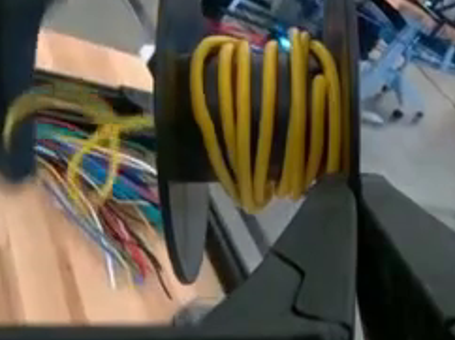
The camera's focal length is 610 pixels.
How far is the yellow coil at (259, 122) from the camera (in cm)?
11.9
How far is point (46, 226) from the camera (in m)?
0.476
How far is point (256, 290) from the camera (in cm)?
6.3
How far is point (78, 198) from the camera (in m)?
0.515
